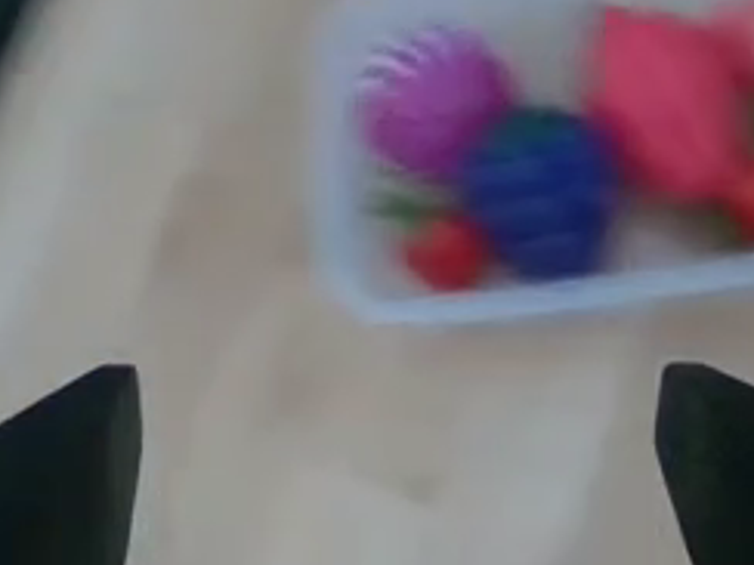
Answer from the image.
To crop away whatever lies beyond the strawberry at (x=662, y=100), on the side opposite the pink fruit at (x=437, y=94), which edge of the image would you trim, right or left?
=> right
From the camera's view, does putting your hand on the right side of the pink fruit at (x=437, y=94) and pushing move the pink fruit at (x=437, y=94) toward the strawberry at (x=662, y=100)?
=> no
